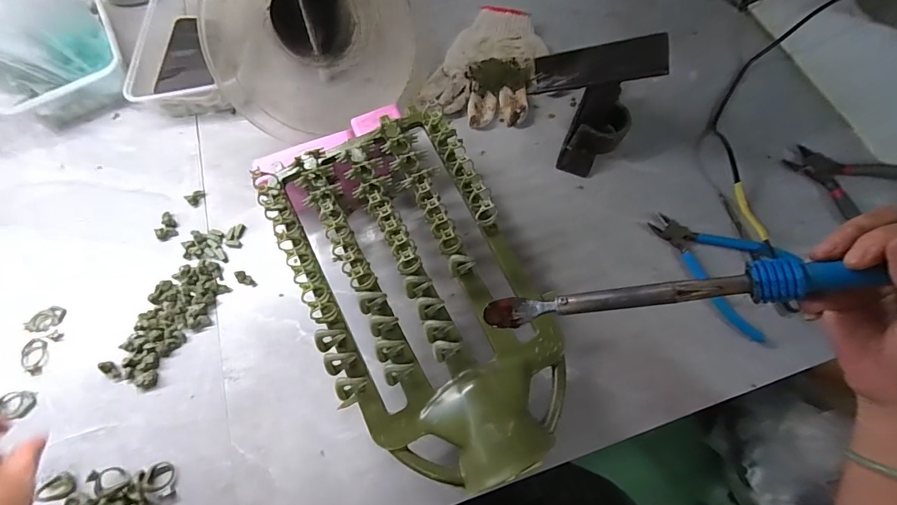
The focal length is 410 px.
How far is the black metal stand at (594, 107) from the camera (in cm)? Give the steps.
Edges: (587, 46), (586, 177)
True size across the view ≈ 14.2 cm
Size in pixels = √((587 − 586)² + (177 − 46)²) = 131 px
Depth = focal length × true size ÷ size in pixels = 410 × 14.2 ÷ 131 = 44.4 cm
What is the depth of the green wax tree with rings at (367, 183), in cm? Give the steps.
Edges: (354, 138), (494, 487)
True size across the view ≈ 33.1 cm
Size in pixels = √((494 − 354)² + (487 − 138)²) = 376 px
Depth = focal length × true size ÷ size in pixels = 410 × 33.1 ÷ 376 = 36.1 cm
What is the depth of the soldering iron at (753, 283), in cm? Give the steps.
Edges: (485, 309), (888, 270)
True size across the view ≈ 26.9 cm
Size in pixels = √((888 − 485)² + (309 − 270)²) = 405 px
Depth = focal length × true size ÷ size in pixels = 410 × 26.9 ÷ 405 = 27.2 cm
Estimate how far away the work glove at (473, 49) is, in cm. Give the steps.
Edges: (523, 10), (472, 128)
True size across the view ≈ 16.8 cm
Size in pixels = √((523 − 472)² + (128 − 10)²) = 129 px
Depth = focal length × true size ÷ size in pixels = 410 × 16.8 ÷ 129 = 53.4 cm
